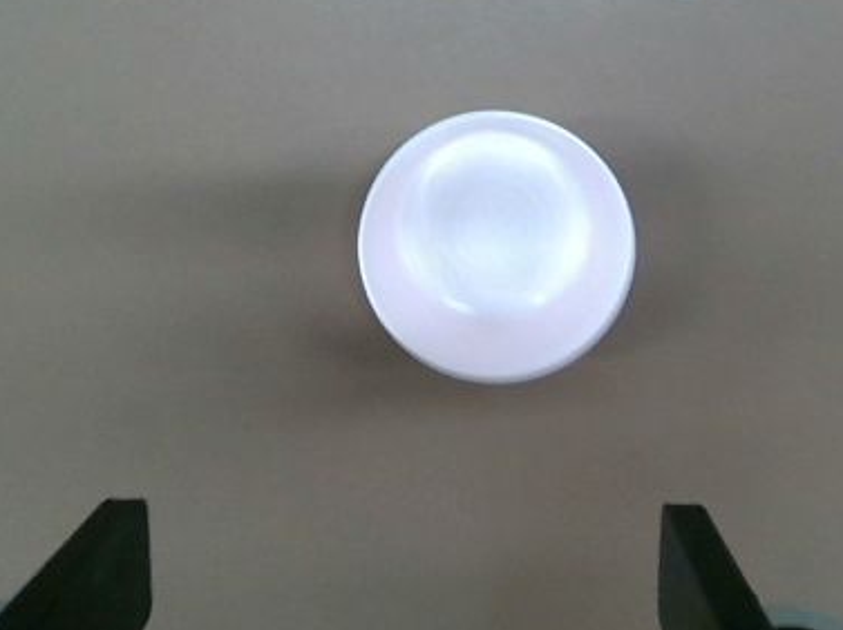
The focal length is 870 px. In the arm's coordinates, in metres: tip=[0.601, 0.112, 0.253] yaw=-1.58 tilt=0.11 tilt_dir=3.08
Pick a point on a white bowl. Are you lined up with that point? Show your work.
White bowl: pixel (497, 228)
Going straight down, the gripper lands at: (444, 215)
Offset right in the picture ≈ 0.025 m
Offset up in the picture ≈ -0.007 m
Picture right, in the arm's axes = (cos(yaw), sin(yaw)) = (cos(-1.58), sin(-1.58)) = (-0.009, -1.000)
Picture up, in the arm's axes = (-sin(yaw), cos(yaw)) = (1.000, -0.009)
Move = offset right · picture right + offset up · picture up = 0.025 · (-0.009, -1.000) + (-0.007) · (1.000, -0.009) = (-0.007, -0.025) m
Target = tip + move = (0.601, 0.112) + (-0.007, -0.025) = (0.594, 0.087) m
Distance to move = √((-0.007)² + (-0.025)²) = 0.026 m
Lined up (within 0.02 m)? 0.026 ≥ 0.02, so no
